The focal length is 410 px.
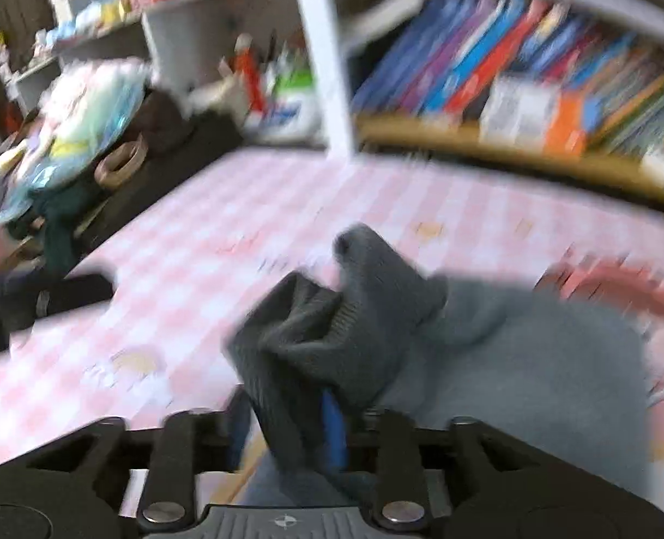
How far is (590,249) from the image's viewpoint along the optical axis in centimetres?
37.2

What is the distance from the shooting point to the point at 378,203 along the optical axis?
1.578 feet

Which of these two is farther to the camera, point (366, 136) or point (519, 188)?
point (366, 136)

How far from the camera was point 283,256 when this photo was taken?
423 millimetres

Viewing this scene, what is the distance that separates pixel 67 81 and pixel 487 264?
29.52 inches

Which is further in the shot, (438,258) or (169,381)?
(438,258)

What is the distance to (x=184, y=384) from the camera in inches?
12.00

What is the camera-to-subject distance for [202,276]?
41.4 cm

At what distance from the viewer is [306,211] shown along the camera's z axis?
490 mm

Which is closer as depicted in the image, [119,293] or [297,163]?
[119,293]

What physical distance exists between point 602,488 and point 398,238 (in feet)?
1.224

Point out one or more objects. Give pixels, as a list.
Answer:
- grey knit garment [514, 370]

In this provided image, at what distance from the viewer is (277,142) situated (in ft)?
2.339

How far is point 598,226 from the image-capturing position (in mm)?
401

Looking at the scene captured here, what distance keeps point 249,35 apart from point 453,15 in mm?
545

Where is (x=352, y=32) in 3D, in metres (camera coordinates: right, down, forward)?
(0.038, -0.330, 0.501)

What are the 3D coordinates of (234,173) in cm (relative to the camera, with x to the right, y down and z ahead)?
(-15.0, -15.2, 61.5)

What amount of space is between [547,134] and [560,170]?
54mm
